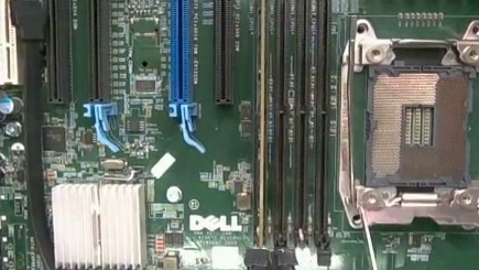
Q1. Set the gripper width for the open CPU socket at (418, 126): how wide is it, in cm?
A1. 5.1 centimetres.

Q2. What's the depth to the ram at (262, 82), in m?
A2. 0.208 metres.

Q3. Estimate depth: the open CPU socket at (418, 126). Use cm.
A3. 21.3 centimetres.

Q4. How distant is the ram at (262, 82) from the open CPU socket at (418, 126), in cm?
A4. 8.0 centimetres.

